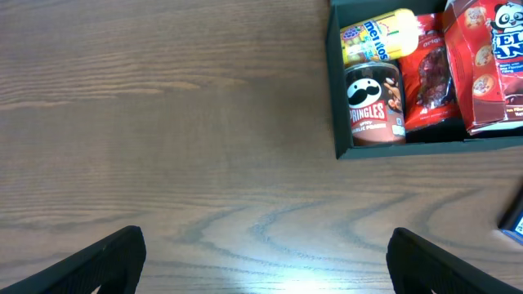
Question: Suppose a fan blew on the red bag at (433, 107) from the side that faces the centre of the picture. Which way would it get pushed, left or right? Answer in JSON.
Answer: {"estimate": "right"}

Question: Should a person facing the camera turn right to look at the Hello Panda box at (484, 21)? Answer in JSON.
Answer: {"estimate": "no"}

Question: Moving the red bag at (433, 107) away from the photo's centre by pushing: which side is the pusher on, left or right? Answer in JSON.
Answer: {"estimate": "left"}

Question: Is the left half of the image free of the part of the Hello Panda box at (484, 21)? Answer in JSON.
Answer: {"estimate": "yes"}

